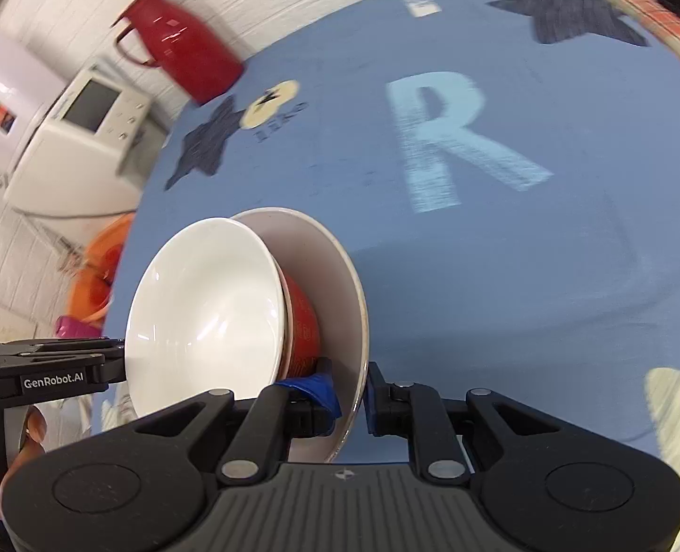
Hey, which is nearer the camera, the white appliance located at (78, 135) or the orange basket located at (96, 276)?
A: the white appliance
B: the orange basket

A

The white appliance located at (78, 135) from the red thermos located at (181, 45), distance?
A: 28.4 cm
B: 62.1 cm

A

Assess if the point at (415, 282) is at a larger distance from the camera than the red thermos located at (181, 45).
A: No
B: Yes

A

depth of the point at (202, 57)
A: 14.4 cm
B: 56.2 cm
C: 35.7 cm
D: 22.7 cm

B

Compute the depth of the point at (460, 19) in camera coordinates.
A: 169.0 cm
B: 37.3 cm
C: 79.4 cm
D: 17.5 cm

B

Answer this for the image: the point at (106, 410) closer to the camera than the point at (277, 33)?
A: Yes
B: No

A

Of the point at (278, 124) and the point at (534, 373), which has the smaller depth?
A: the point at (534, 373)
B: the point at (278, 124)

A

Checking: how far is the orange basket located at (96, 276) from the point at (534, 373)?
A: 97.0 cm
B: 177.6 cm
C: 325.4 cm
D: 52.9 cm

A

